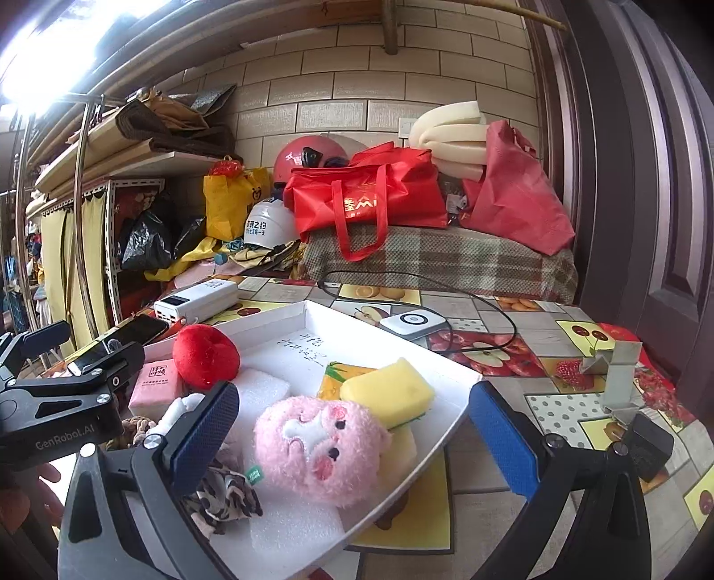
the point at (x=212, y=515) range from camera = 0.094 meters
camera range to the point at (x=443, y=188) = 0.746 meters
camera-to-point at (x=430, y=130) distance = 0.603 meters
